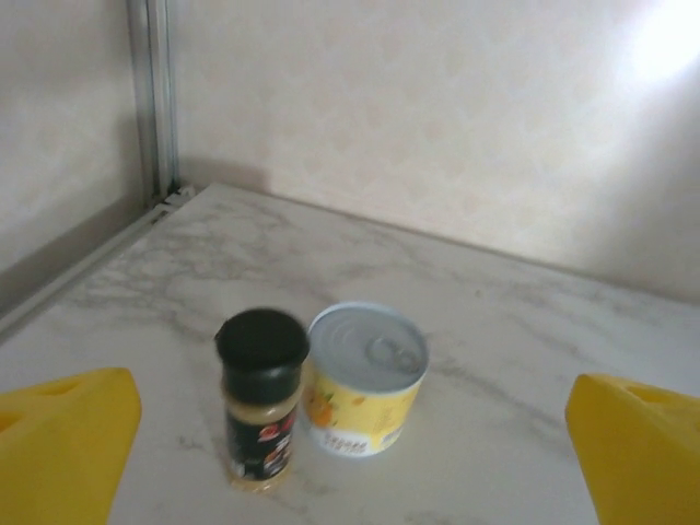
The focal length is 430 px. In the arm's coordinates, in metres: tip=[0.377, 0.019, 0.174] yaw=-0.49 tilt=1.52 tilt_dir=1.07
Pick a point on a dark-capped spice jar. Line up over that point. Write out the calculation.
Dark-capped spice jar: pixel (260, 399)
Where the gripper would land: below the image
Gap right in the image: about -0.026 m
Gap up in the image: about 0.060 m
Image right, in the arm's axes = (cos(yaw), sin(yaw)) = (cos(-0.49), sin(-0.49)) = (0.882, -0.471)
Image up, in the arm's axes = (-sin(yaw), cos(yaw)) = (0.471, 0.882)
Move = gap right * image right + gap up * image up = -0.026 * (0.882, -0.471) + 0.060 * (0.471, 0.882) = (0.005, 0.065) m
New position = tip + move = (0.377, 0.019) + (0.005, 0.065) = (0.382, 0.084) m
Length of the move = sqrt(0.005^2 + 0.065^2) = 0.065 m
Lined up to begin with (within 0.02 m)? 0.065 >= 0.02, so no
